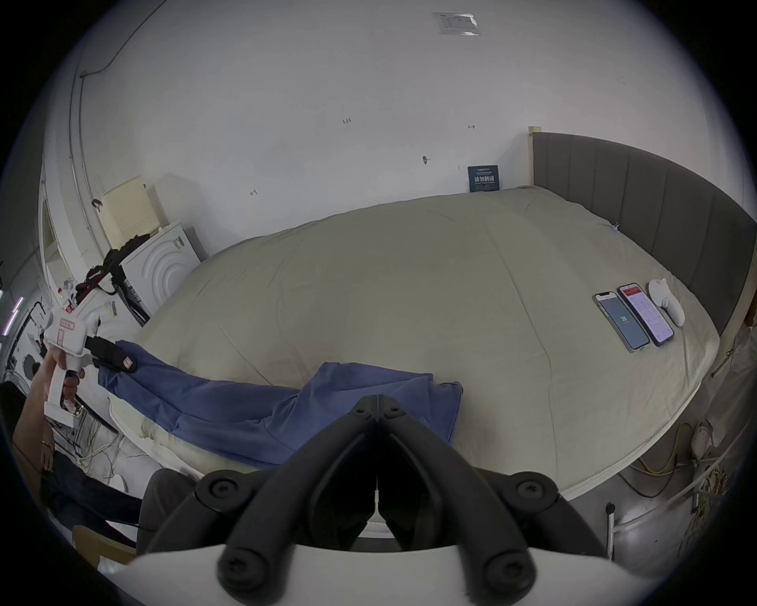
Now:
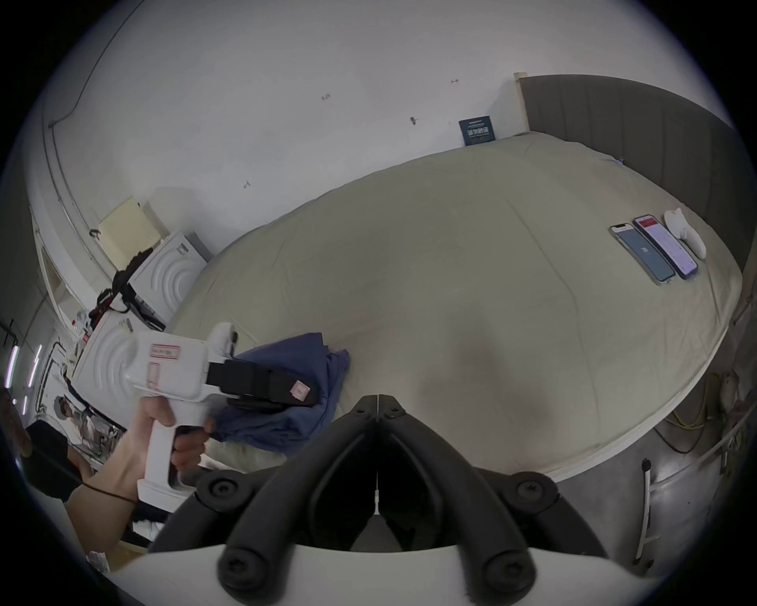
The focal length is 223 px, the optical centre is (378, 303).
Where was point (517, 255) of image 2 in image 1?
[503, 315]
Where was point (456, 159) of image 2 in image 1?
[459, 206]
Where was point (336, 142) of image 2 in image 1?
[347, 168]
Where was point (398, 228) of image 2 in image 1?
[396, 270]
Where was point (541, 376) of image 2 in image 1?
[510, 428]
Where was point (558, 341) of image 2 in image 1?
[530, 398]
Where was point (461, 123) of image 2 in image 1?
[470, 169]
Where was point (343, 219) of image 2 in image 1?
[344, 249]
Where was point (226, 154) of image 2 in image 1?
[240, 158]
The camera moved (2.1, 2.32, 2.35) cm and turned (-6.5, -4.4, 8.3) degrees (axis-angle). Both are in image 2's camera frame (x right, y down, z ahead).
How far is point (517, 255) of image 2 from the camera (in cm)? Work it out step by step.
Same point in image 1: (503, 315)
Lens distortion: too large to triangulate
Depth ≈ 29.3 cm
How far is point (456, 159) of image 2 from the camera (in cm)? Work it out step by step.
Same point in image 1: (459, 206)
Lens distortion: too large to triangulate
Depth ≈ 67.9 cm
